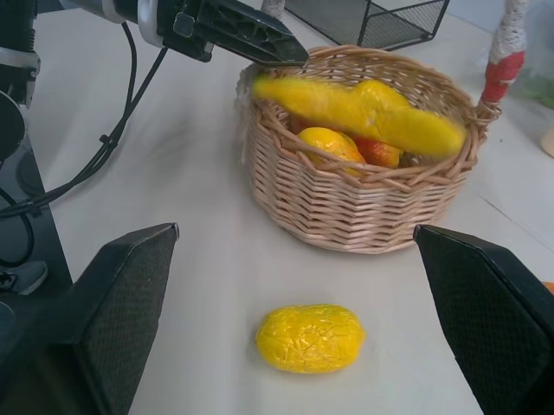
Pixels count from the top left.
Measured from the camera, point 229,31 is 21.3 cm away.
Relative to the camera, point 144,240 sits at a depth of 7.8 cm.
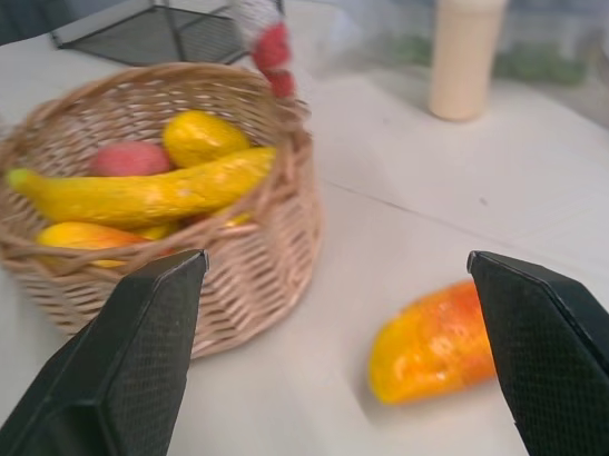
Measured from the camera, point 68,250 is 19.7 cm away.
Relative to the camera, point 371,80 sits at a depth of 50.9 cm.
